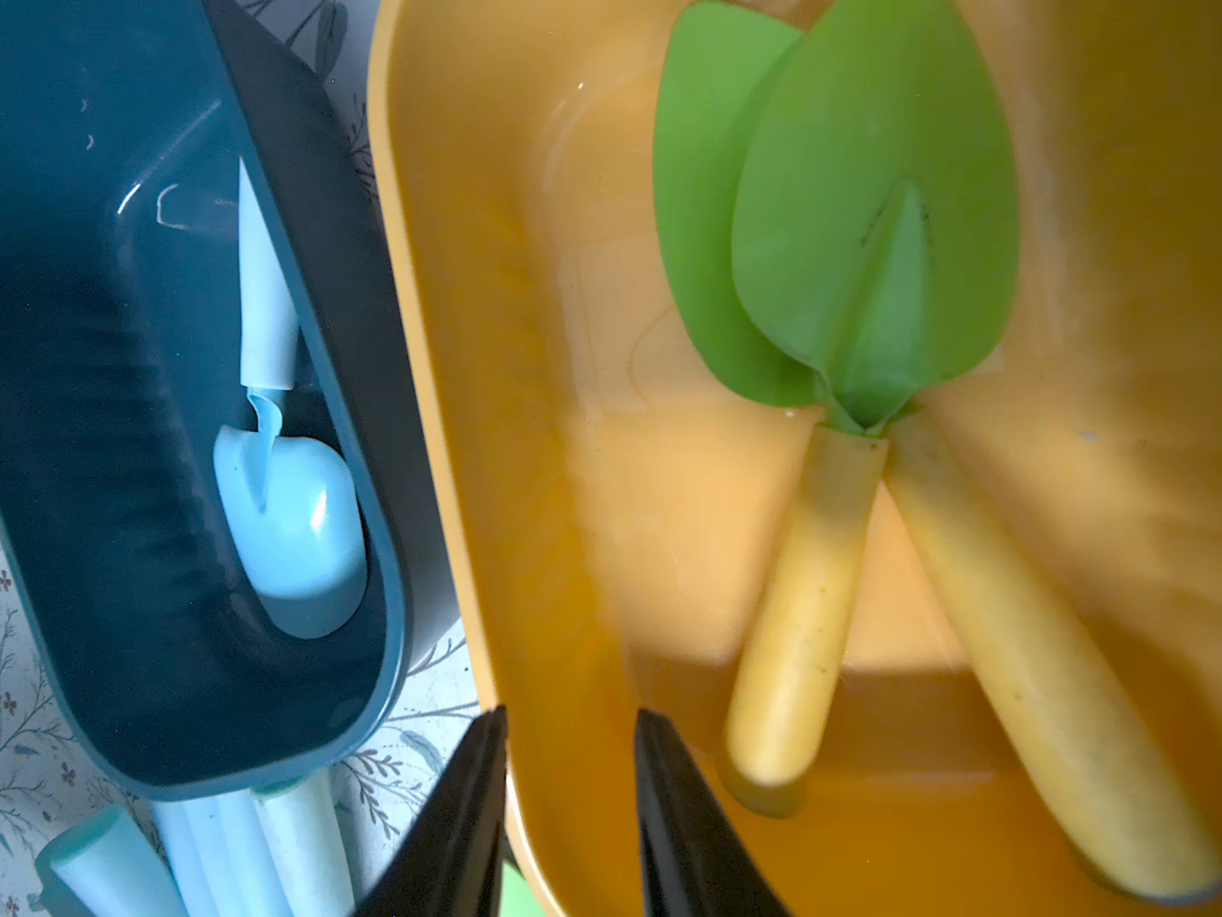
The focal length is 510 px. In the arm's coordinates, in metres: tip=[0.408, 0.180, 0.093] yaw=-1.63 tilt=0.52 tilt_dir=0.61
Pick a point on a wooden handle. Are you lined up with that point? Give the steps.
Wooden handle: pixel (1095, 762)
Where the gripper would land: (659, 602)
Error right in the image ~ 0.097 m
Error up in the image ~ -0.008 m
Image right, in the arm's axes = (cos(yaw), sin(yaw)) = (cos(-1.63), sin(-1.63)) = (-0.059, -0.998)
Image up, in the arm's axes = (-sin(yaw), cos(yaw)) = (0.998, -0.059)
Move = error right * image right + error up * image up = 0.097 * (-0.059, -0.998) + (-0.008) * (0.998, -0.059) = (-0.014, -0.096) m
Goal = tip + move = (0.408, 0.180) + (-0.014, -0.096) = (0.394, 0.084) m
Distance to move = sqrt((-0.014)**2 + (-0.096)**2) = 0.097 m
Lined up (within 0.02 m)? 0.097 >= 0.02, so no
